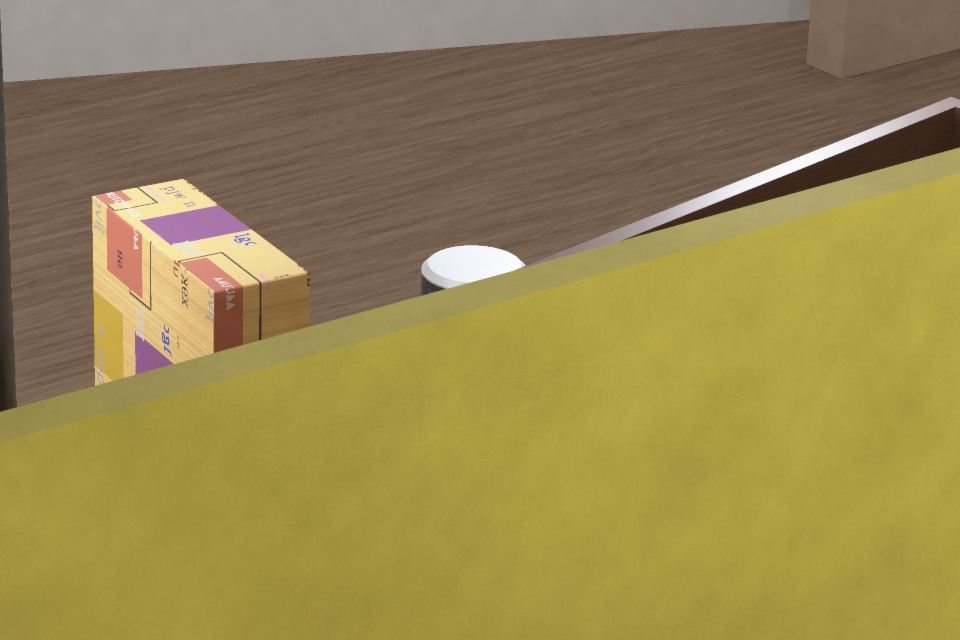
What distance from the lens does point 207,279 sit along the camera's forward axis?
1.885 m

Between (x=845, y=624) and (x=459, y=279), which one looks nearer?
(x=845, y=624)

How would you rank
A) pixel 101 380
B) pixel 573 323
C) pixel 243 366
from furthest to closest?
pixel 101 380 > pixel 573 323 > pixel 243 366

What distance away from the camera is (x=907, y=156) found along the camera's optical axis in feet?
7.430

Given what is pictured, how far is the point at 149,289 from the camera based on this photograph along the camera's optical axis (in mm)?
1943

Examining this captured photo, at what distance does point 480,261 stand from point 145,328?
0.894ft

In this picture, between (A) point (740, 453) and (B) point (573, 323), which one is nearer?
(B) point (573, 323)

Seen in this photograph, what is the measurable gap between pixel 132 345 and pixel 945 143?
0.611 meters

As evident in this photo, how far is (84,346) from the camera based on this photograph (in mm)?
4541

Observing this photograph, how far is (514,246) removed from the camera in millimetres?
4890

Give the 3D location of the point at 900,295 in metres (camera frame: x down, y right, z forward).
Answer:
(-0.010, 0.167, 1.379)

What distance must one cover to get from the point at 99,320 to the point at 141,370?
0.056 meters

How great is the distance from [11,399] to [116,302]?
24.6 cm

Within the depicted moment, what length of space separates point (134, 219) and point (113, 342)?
0.084 metres

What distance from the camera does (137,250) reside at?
1.947m

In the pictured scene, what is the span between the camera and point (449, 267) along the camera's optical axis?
7.019 feet

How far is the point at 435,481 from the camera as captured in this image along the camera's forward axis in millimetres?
1257

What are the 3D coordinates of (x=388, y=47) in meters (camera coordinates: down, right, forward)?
(-0.440, -0.148, 5.595)

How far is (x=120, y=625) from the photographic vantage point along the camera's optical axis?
1190mm

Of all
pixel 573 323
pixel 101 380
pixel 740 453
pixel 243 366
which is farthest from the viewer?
pixel 101 380

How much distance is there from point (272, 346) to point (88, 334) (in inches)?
133.83

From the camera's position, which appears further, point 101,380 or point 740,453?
point 101,380

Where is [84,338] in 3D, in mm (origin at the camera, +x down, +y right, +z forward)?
(24, -521, 4563)
